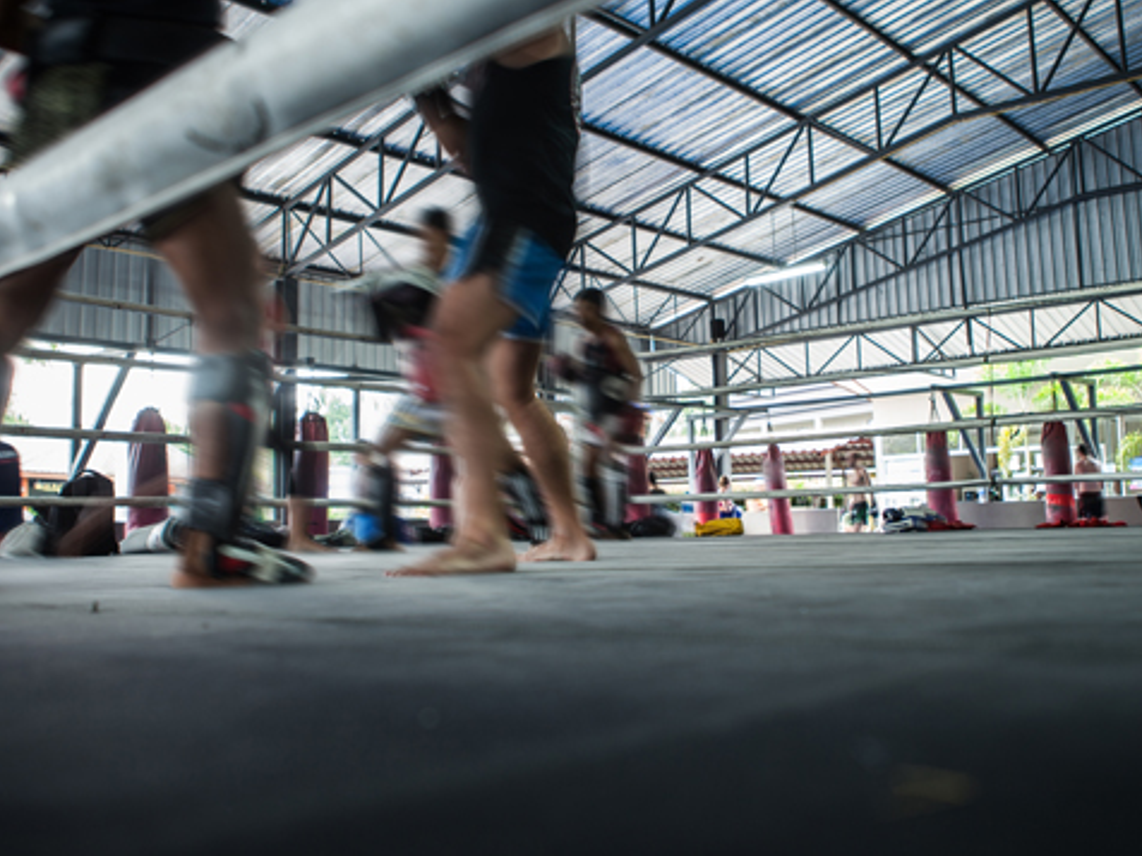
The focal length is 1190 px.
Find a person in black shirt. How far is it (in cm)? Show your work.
Position in the image: (507, 296)
Opposite edges: (497, 569), (517, 46)
Apparent size = sqrt((517 - 497)**2 + (569 - 46)**2) = 523 px
True size ~ 115.1 cm
Depth = focal length * true size / apparent size = 1190 * 115.1 / 523 = 261.9 cm
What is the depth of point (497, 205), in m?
2.60
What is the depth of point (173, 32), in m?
2.11
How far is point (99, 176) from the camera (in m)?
1.32
